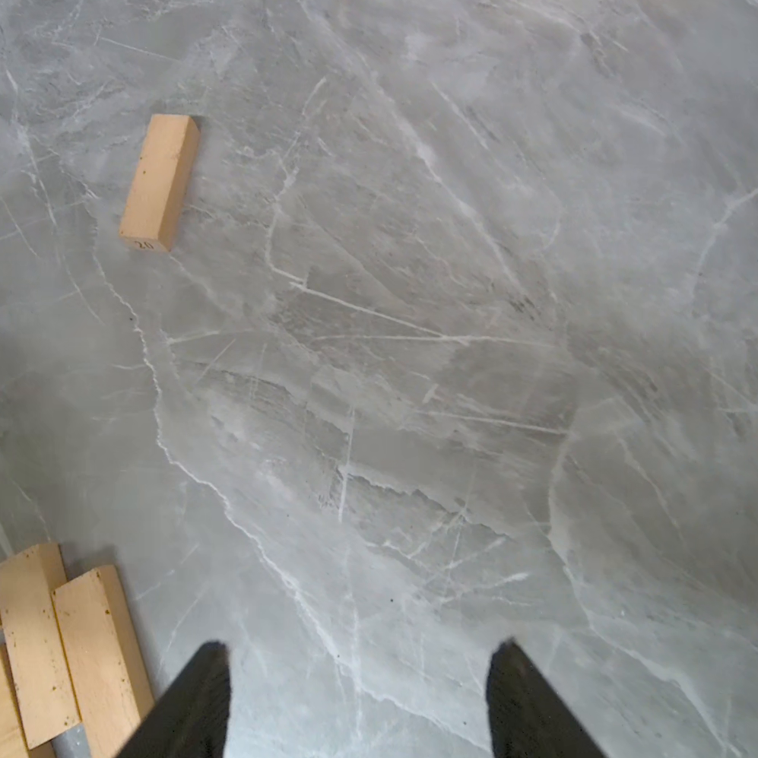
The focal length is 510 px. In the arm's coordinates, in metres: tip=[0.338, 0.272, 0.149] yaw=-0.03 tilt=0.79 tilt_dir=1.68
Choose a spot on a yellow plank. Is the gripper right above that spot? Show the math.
Yellow plank: at (167, 157)
Where the gripper would land: (398, 608)
Error right in the picture ≈ -0.125 m
Error up in the picture ≈ 0.217 m
Picture right, in the arm's axes = (cos(yaw), sin(yaw)) = (cos(-0.03), sin(-0.03)) = (1.000, -0.030)
Picture up, in the arm's axes = (-sin(yaw), cos(yaw)) = (0.030, 1.000)
Move = error right × picture right + error up × picture up = -0.125 × (1.000, -0.030) + 0.217 × (0.030, 1.000) = (-0.118, 0.221) m
Goal = tip + move = (0.338, 0.272) + (-0.118, 0.221) = (0.220, 0.493) m
Distance to move = √((-0.118)² + 0.221²) = 0.251 m
Lined up (within 0.02 m)? 0.251 ≥ 0.02, so no
